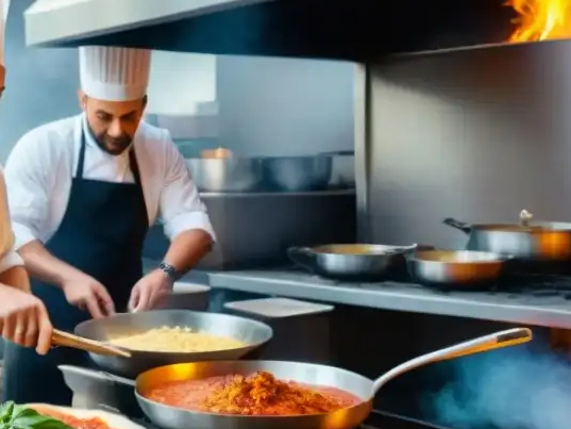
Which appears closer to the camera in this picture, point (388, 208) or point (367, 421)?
point (367, 421)

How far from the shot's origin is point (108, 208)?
346cm

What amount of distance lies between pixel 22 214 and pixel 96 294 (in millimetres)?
630

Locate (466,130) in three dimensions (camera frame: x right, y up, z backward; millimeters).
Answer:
(610, 283, -3510)

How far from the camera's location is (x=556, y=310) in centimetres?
250

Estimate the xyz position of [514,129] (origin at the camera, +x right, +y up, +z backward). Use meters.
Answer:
(0.74, 0.27, -3.37)

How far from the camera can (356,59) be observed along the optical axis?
376 centimetres

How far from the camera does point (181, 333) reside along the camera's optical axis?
92.1 inches

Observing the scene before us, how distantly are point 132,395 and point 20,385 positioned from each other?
1.35 meters

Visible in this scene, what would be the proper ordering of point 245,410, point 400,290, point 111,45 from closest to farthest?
1. point 245,410
2. point 111,45
3. point 400,290

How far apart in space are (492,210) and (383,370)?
65 centimetres

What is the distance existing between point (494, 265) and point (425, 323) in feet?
2.50

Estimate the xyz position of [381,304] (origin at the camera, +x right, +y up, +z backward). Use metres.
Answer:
(0.27, -0.25, -2.88)

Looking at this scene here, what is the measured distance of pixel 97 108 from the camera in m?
3.38

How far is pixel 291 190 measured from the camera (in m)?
3.78

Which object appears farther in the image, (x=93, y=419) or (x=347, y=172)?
(x=347, y=172)

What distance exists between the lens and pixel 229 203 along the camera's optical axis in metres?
3.56

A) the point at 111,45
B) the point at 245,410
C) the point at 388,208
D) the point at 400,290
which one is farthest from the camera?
the point at 388,208

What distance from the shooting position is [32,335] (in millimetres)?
1861

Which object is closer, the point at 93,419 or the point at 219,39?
the point at 93,419

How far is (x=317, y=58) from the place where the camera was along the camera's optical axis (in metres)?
3.49

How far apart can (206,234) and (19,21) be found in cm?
263

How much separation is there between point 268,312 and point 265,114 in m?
2.01
